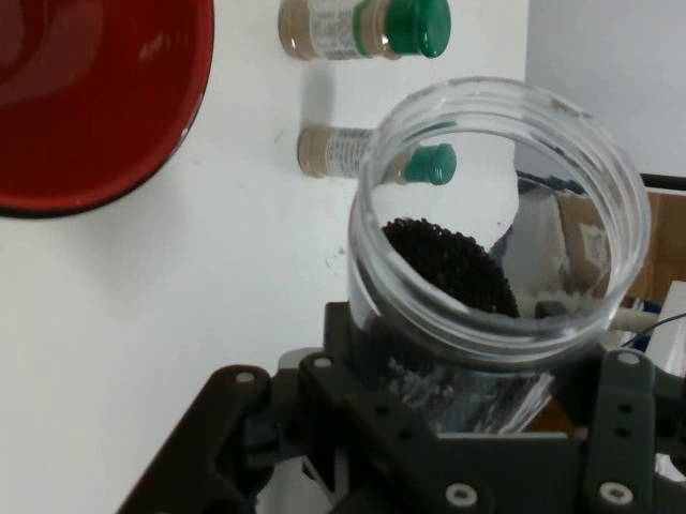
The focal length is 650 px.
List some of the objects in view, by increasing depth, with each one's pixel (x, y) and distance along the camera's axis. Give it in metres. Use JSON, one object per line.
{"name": "red bowl", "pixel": [97, 95], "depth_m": 0.276}
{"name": "spice bottle with green cap", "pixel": [308, 29], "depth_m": 0.392}

